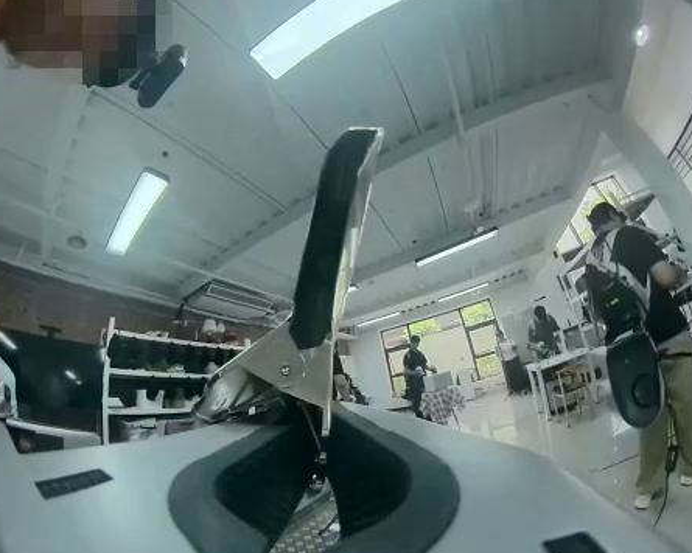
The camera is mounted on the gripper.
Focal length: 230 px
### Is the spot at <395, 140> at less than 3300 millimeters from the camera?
yes

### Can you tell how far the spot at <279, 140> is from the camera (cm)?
163.9 centimeters

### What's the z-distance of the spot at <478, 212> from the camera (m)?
3.021 meters

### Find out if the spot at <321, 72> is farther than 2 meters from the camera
no

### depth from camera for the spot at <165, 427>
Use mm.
1830 millimeters

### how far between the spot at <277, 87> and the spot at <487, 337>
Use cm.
565.2 centimeters

